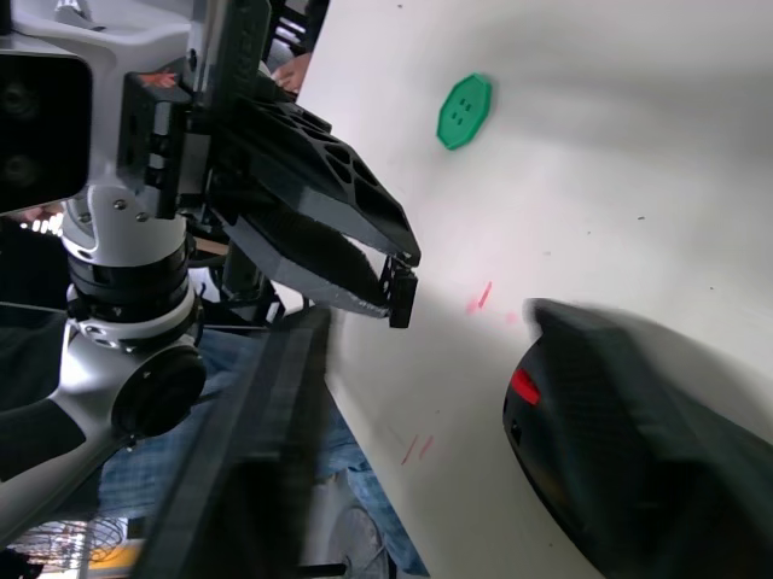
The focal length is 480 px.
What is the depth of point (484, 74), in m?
0.28
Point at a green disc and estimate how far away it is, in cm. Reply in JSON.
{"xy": [460, 111], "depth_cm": 28.6}
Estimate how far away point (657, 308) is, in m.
0.17
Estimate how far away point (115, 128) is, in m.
0.15
